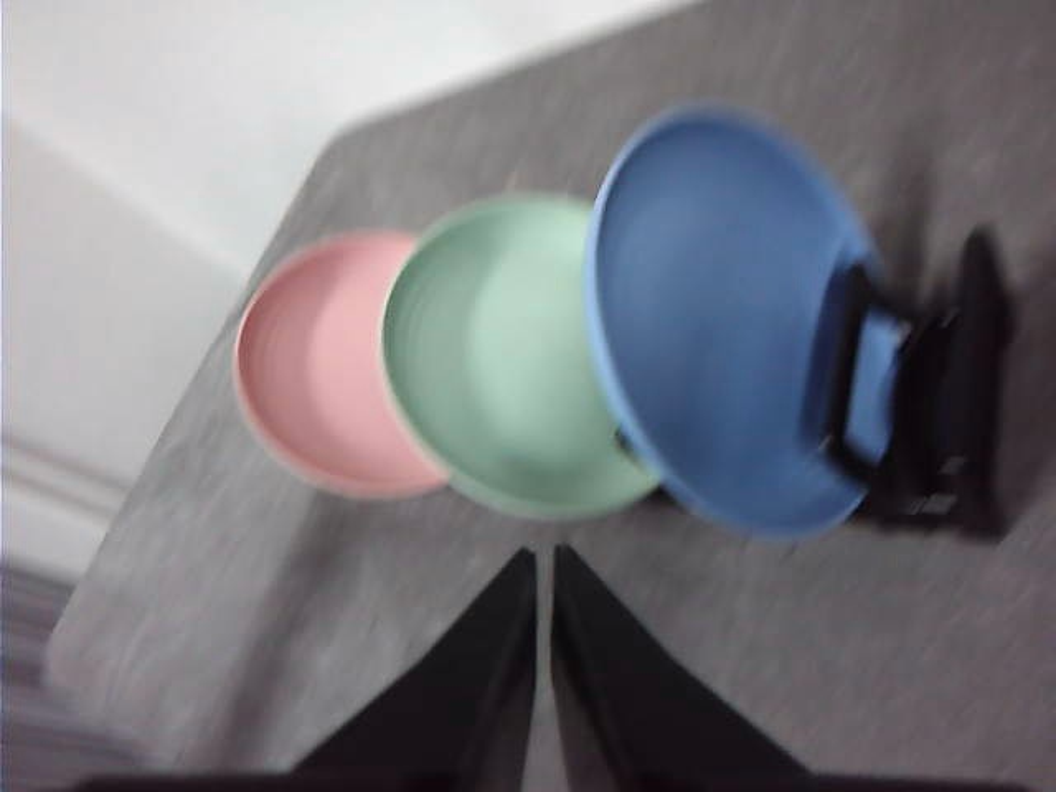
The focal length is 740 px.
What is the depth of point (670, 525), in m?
0.429
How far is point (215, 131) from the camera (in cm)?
104.7
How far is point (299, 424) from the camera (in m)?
0.530
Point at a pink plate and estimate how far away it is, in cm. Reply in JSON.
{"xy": [309, 372], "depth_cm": 55.0}
